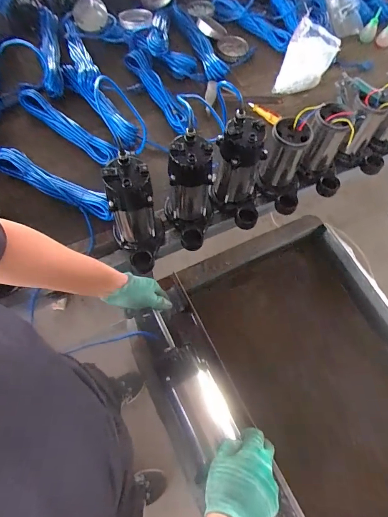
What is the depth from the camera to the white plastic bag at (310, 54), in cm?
101.2
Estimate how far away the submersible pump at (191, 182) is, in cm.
76.0
